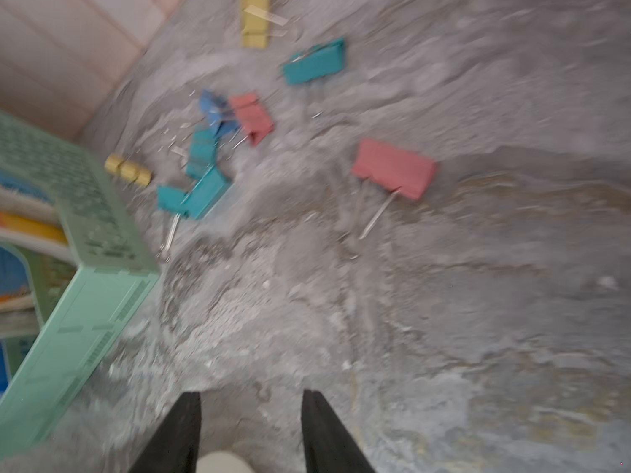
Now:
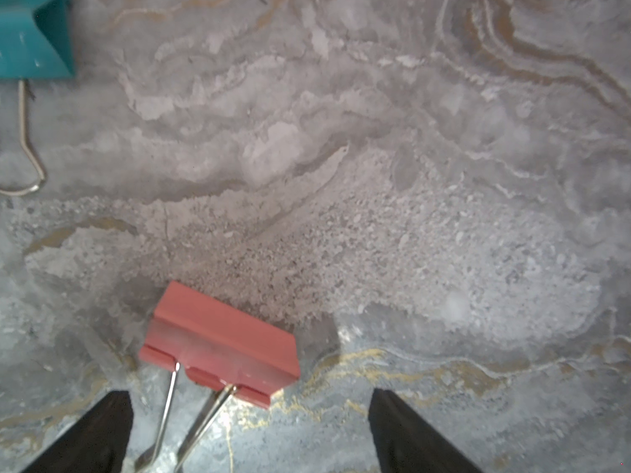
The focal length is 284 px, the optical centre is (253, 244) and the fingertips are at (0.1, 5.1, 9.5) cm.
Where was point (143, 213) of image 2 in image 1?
[361, 116]
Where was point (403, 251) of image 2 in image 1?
[525, 111]
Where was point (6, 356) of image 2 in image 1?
[294, 182]
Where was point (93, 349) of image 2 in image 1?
[329, 179]
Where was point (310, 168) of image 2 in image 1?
[454, 79]
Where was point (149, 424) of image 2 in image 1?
[348, 217]
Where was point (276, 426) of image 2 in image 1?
[424, 225]
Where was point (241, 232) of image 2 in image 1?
[410, 117]
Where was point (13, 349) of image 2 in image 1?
[297, 179]
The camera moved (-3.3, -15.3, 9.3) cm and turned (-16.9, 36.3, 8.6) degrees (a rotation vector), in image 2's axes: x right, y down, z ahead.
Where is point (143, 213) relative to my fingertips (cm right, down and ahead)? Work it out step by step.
In image 1: (361, 116)
Lens distortion: small, but non-square pixels can throw off triangulation
Depth ≈ 10.2 cm
Right of the camera = (x - centre x) · depth / focal length = (143 - 253) · 10.2 / 284 = -4.0 cm
Down from the camera = (y - centre y) · depth / focal length = (213 - 244) · 10.2 / 284 = -1.1 cm
Offset = (right, down, depth) - fingertips = (-4.0, -1.1, 10.2) - (0.1, 5.1, 9.5) = (-4.1, -6.2, 0.7) cm
Between the fingers? no
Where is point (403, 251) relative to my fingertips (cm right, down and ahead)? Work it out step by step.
In image 1: (525, 111)
Lens distortion: small, but non-square pixels can throw off triangulation
Depth ≈ 11.2 cm
Right of the camera = (x - centre x) · depth / focal length = (403 - 253) · 11.2 / 284 = 5.9 cm
Down from the camera = (y - centre y) · depth / focal length = (251 - 244) · 11.2 / 284 = 0.3 cm
Offset = (right, down, depth) - fingertips = (5.9, 0.3, 11.2) - (0.1, 5.1, 9.5) = (5.8, -4.8, 1.7) cm
Between the fingers? no
